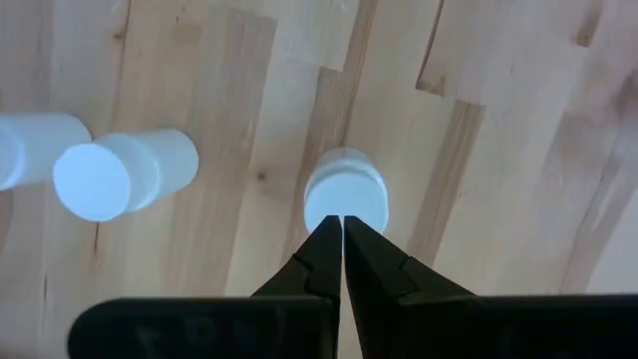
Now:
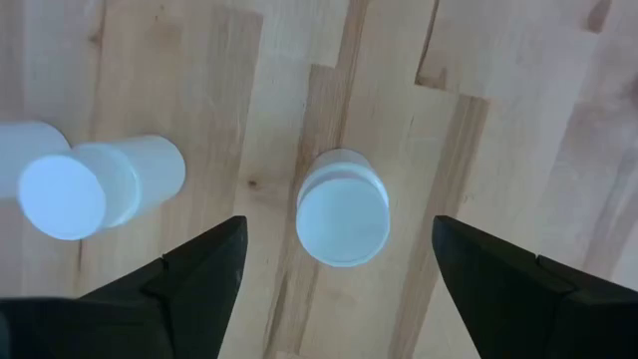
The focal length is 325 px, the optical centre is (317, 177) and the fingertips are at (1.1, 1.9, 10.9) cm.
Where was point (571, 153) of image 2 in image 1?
[559, 158]
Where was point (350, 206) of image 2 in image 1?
[353, 198]
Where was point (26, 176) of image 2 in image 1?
[63, 162]
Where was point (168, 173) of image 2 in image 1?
[183, 164]
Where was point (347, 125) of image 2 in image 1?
[351, 124]
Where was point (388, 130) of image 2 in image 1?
[389, 130]
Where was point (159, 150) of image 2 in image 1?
[176, 142]
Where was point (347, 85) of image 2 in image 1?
[353, 87]
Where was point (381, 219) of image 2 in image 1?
[380, 212]
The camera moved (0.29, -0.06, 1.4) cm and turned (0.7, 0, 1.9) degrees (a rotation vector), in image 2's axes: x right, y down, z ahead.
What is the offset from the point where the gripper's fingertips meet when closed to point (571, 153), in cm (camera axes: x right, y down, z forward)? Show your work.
In image 1: (559, 158)
Lens distortion: small
With the camera's turn undone = (559, 158) rotated by (-0.7, 0, -1.9) degrees = (558, 154)
Shift in x = 558 - 571 = -13 px
Pixels from centre = 558 - 317 = 241 px
Depth = (focal length * move right - pixels from centre * move ahead) / shift = (325 * 0.29 - 241 * 1.4) / (-13) = (94.25 - 337.4) / (-13) = -243.15 / (-13) = 18.7 cm
Right of the camera ~ 14.9 cm
Down from the camera ~ -1.4 cm
Offset = (right, down, depth) - fingertips = (14.9, -1.4, 18.7) - (1.1, 1.9, 10.9) = (13.8, -3.3, 7.8) cm
Would the fingertips close on that exact spot? no
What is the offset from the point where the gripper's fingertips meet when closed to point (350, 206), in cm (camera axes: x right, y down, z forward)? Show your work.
In image 1: (353, 198)
Lens distortion: small
With the camera's turn undone = (353, 198) rotated by (-0.7, 0, -1.9) degrees = (354, 201)
Shift in y = 201 - 206 = -5 px, too small to triangulate
Depth by eye ~ 11.8 cm
Right of the camera = (x - centre x) * depth / focal length = (350 - 317) * 11.8 / 325 = 1.2 cm
Down from the camera = (y - centre y) * depth / focal length = (206 - 177) * 11.8 / 325 = 1.1 cm
Offset = (right, down, depth) - fingertips = (1.2, 1.1, 11.8) - (1.1, 1.9, 10.9) = (0.1, -0.8, 0.9) cm
Would the fingertips close on that exact spot? maybe
